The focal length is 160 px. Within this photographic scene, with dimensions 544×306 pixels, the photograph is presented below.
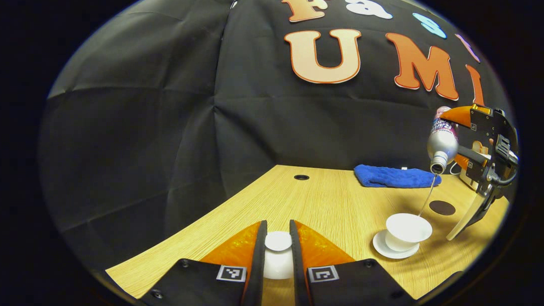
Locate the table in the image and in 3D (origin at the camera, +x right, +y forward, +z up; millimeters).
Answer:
(324, 199), at (137, 386, -137)

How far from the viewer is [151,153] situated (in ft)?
1.244

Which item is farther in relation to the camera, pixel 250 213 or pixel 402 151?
pixel 402 151

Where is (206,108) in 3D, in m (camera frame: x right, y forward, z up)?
(-0.273, 0.611, 0.211)

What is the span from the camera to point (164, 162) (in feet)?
1.408

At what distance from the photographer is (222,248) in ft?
0.293

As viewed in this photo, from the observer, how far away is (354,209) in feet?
1.042

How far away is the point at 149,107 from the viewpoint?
0.350 metres

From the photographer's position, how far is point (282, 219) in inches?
11.68

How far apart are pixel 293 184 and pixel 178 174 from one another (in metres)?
0.397

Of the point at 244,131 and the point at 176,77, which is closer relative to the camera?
the point at 176,77

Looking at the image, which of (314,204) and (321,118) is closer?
(314,204)

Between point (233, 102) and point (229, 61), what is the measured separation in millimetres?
234

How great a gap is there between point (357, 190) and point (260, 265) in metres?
0.449

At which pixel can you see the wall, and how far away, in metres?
(153,123), 0.378 metres

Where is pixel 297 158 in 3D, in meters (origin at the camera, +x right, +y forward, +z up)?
(0.110, 0.695, -0.025)

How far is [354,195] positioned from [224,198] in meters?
0.617

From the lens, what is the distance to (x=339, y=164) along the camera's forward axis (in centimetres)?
64.2

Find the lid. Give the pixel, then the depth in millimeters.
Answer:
(279,247), 97 millimeters

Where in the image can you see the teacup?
(405, 230)

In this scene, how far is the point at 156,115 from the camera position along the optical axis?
1.256 feet
